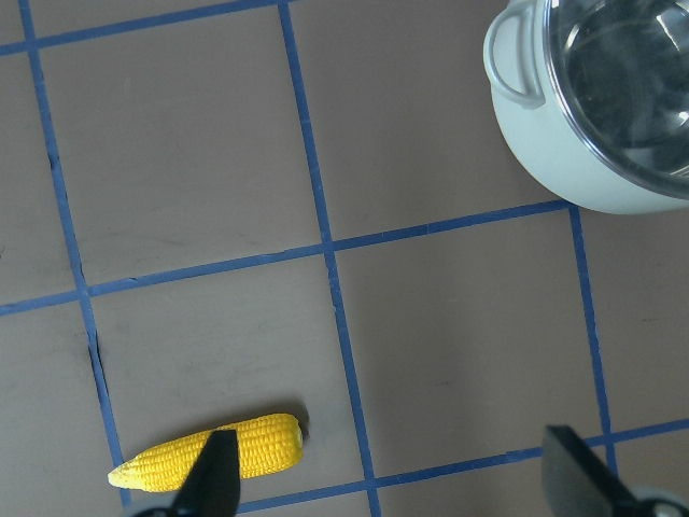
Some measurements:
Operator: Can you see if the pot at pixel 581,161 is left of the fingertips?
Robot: no
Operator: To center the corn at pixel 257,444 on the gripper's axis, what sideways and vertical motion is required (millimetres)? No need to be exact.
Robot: Move the gripper 92 mm to the left and 135 mm down.
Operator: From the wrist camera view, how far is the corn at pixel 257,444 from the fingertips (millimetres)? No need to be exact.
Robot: Approximately 314 mm.
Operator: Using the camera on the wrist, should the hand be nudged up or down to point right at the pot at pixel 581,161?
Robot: In the picture, up.
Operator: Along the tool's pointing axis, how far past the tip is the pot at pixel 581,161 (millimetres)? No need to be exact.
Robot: The pot at pixel 581,161 is 213 mm ahead.
